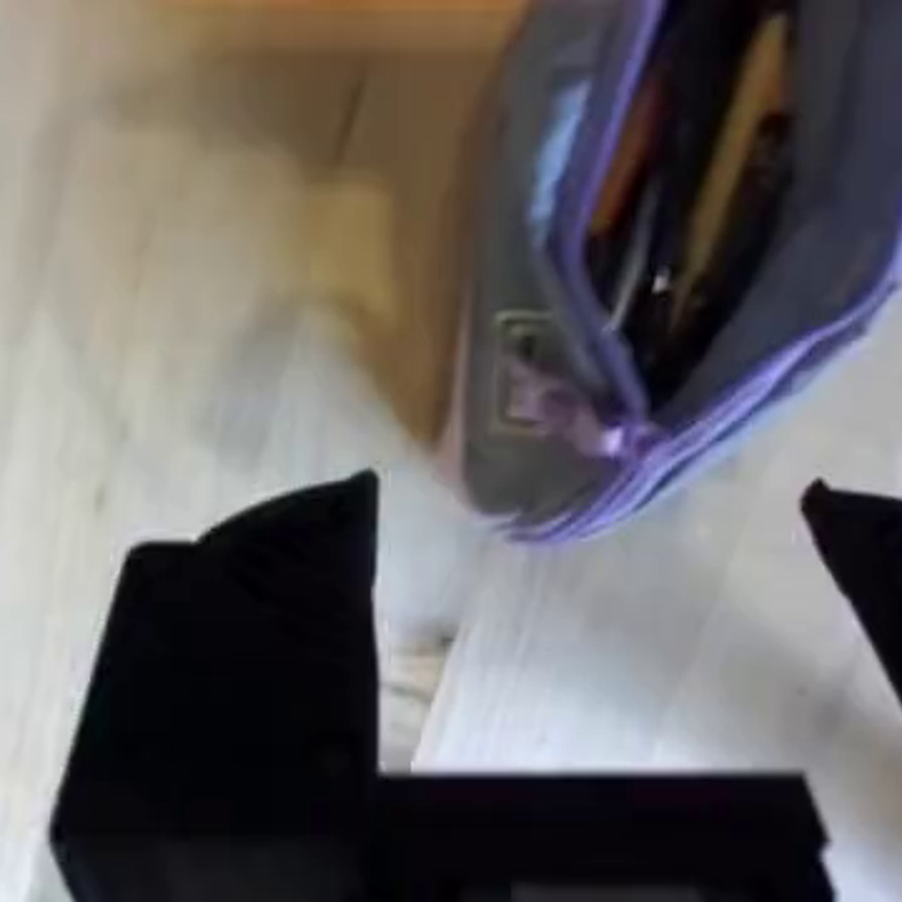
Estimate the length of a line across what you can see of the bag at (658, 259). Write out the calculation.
Real size: about 12.1 cm
Opposite edges: (474, 237), (894, 289)
Apparent size = sqrt((894 - 474)^2 + (289 - 237)^2) = 423 px
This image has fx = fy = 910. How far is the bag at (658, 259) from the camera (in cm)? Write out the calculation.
Distance = focal length * real size / apparent size = 910 * 12.1 / 423 = 26.0 cm
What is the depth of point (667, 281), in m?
0.304
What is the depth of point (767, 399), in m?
0.251
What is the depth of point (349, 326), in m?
0.337
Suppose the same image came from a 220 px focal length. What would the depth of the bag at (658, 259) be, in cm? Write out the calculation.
Distance = focal length * real size / apparent size = 220 * 12.1 / 423 = 6.3 cm
